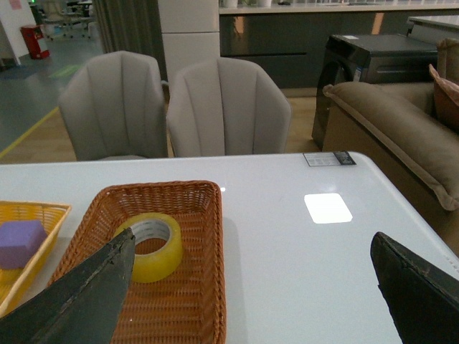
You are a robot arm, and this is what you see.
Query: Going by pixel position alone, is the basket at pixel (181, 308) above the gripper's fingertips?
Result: nope
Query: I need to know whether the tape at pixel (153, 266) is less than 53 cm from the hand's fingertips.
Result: yep
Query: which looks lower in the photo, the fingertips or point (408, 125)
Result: the fingertips
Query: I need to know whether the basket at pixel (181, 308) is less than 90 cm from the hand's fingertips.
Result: yep
